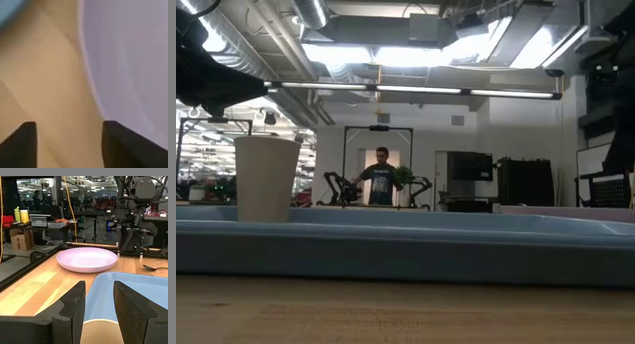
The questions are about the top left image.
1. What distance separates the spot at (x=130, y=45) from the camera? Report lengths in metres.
0.193
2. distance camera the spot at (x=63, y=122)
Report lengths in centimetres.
19.2
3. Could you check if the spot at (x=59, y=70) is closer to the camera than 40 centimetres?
yes
